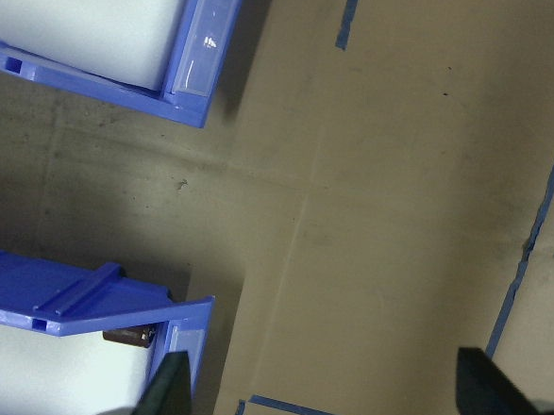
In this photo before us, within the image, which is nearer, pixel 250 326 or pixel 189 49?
pixel 189 49

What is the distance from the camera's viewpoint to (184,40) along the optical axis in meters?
0.34

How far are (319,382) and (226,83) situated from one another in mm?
320

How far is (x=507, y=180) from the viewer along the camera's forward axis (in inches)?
16.36

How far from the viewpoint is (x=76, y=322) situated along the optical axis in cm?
32.5

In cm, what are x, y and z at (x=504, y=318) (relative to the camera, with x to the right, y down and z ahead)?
(23.3, 11.4, 44.0)

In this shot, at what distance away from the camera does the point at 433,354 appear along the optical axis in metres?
0.45

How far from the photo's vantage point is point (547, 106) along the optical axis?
40.1cm

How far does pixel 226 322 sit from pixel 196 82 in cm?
24.2

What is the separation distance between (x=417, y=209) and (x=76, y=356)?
1.181ft

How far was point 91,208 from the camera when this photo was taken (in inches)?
17.27

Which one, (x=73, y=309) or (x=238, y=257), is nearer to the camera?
(x=73, y=309)

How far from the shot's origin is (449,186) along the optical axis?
1.374ft

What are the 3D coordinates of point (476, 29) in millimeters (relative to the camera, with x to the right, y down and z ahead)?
(182, -163, 392)

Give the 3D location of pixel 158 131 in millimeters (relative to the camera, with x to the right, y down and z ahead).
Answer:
(-114, -73, 422)

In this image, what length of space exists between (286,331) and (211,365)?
0.287 ft

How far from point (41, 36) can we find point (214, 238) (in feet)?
0.79

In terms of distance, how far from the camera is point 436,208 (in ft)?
1.39

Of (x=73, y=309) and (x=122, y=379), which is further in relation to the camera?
(x=122, y=379)

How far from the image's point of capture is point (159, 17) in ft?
1.28

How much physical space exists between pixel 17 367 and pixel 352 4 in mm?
472
